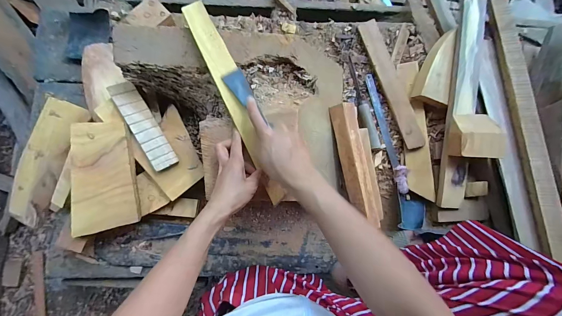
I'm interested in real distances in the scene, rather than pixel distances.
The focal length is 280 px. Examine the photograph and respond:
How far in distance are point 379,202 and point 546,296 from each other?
13.62 inches

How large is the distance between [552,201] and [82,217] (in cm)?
96.8

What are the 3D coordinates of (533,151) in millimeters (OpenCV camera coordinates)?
(564, -14, 617)

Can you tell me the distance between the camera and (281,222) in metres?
0.67

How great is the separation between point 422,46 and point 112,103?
0.75 m

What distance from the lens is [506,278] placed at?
356 mm

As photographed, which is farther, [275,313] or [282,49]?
[282,49]

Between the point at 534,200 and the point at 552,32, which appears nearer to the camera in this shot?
the point at 534,200

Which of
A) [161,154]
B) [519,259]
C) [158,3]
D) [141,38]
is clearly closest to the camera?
[519,259]

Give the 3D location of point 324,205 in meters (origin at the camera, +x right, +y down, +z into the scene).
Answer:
(0.056, 0.061, 0.359)

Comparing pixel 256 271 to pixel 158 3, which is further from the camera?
pixel 158 3

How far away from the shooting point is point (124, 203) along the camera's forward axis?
550 mm

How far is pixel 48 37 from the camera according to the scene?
0.65 metres

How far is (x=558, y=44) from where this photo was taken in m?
0.66

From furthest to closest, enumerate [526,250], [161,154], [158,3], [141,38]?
[158,3] → [161,154] → [141,38] → [526,250]

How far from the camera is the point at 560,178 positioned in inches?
24.23

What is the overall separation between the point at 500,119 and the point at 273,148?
1.956ft

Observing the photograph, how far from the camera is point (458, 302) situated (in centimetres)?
36.2

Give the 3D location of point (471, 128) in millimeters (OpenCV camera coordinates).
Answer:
(419, -65, 606)

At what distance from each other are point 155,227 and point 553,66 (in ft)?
3.35

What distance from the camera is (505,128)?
2.141ft

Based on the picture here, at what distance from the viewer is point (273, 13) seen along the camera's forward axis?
73.7cm

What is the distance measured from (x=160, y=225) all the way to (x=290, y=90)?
16.45 inches
